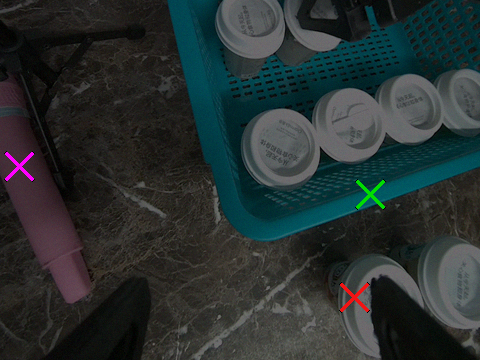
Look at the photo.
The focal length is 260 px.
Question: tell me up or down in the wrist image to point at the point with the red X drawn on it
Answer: down

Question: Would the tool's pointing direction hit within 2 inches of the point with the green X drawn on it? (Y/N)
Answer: N

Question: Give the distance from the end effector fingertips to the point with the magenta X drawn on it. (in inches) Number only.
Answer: 9.8

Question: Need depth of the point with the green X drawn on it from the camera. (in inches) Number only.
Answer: 7.9

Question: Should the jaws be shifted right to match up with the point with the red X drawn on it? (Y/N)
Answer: Y

